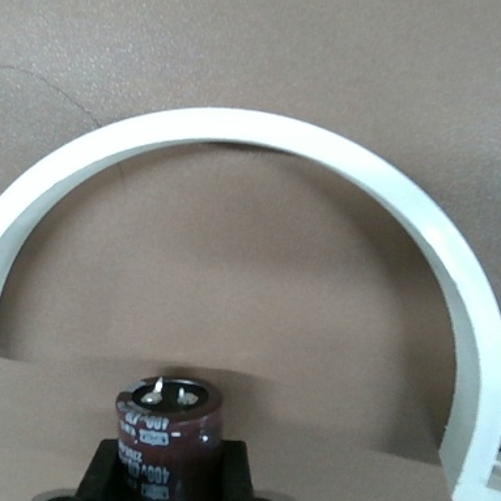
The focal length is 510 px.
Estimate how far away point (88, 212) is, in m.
0.156
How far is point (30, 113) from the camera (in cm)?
15.0
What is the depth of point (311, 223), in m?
0.148
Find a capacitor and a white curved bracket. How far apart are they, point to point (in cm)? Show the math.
Capacitor: pixel (168, 415), depth ≈ 13.1 cm
White curved bracket: pixel (491, 480), depth ≈ 14.1 cm
Offset across the image ≈ 9.2 cm
Depth offset = 14.1 − 13.1 = 1.0 cm
Distance = √(offset across the image² + depth offset²) = √(9.2² + 1.0²) = 9.3 cm
